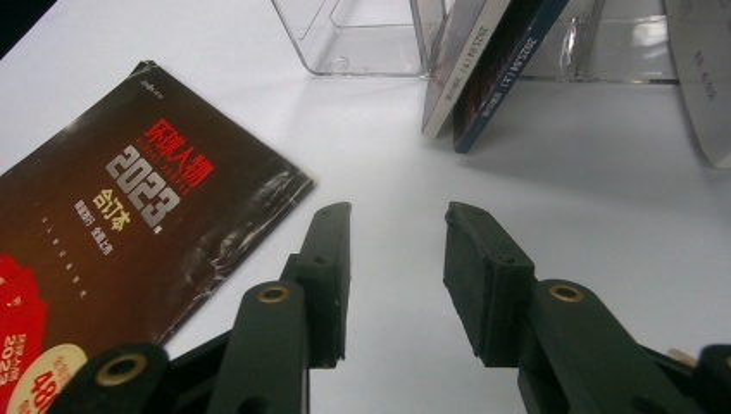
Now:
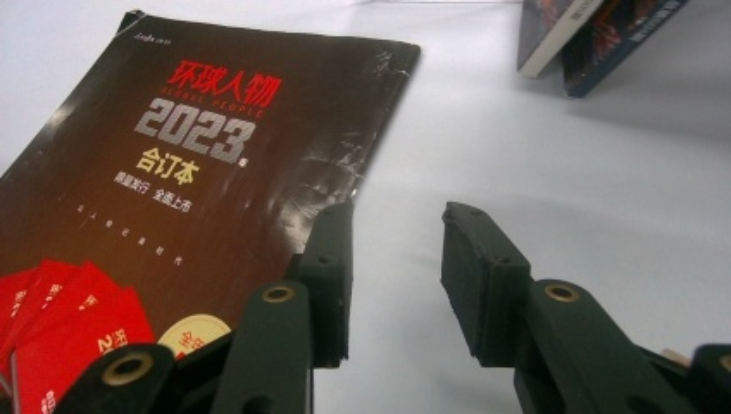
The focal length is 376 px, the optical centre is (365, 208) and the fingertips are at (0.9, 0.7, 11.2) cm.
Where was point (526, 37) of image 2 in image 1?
[426, 108]
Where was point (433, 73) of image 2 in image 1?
[363, 134]
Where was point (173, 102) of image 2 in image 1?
[139, 154]
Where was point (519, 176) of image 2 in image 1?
[422, 214]
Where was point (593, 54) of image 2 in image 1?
[466, 123]
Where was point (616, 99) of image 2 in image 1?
[493, 154]
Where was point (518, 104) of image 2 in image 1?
[423, 159]
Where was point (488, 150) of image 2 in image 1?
[400, 194]
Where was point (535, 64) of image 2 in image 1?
[432, 128]
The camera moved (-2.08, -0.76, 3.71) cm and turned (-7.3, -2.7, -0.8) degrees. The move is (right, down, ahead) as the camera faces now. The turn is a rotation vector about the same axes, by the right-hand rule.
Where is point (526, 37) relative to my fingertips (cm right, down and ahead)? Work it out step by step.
In image 1: (426, 108)
Lens distortion: small
With the camera's turn undone = (426, 108) rotated by (7.3, 2.7, 0.8) degrees = (449, 54)
Shift in x = 449 − 526 = -77 px
Pixels from centre = 449 − 365 = 84 px
Depth = (focal length × move right − pixels from centre × move ahead) / shift = (376 × (-2.08) − 84 × 3.71) / (-77) = (-782.08 − 311.64) / (-77) = -1093.72 / (-77) = 14.2 cm
Right of the camera = (x − centre x) × depth / focal length = (526 − 365) × 14.2 / 376 = 6.1 cm
Down from the camera = (y − centre y) × depth / focal length = (37 − 208) × 14.2 / 376 = -6.5 cm
From the fingertips = (right, down, depth) − fingertips = (6.1, -6.5, 14.2) − (0.9, 0.7, 11.2) = (5.2, -7.2, 3.0) cm
Between the fingers? no
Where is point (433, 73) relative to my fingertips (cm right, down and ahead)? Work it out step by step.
In image 1: (363, 134)
Lens distortion: small
With the camera's turn undone = (363, 134) rotated by (7.3, 2.7, 0.8) degrees = (382, 83)
Shift in x = 382 − 433 = -51 px
Pixels from centre = 382 − 365 = 17 px
Depth = (focal length × move right − pixels from centre × move ahead) / shift = (376 × (-2.08) − 17 × 3.71) / (-51) = (-782.08 − 63.07) / (-51) = -845.15 / (-51) = 16.6 cm
Right of the camera = (x − centre x) × depth / focal length = (433 − 365) × 16.6 / 376 = 3.0 cm
Down from the camera = (y − centre y) × depth / focal length = (73 − 208) × 16.6 / 376 = -6.0 cm
From the fingertips = (right, down, depth) − fingertips = (3.0, -6.0, 16.6) − (0.9, 0.7, 11.2) = (2.1, -6.7, 5.4) cm
Between the fingers? no
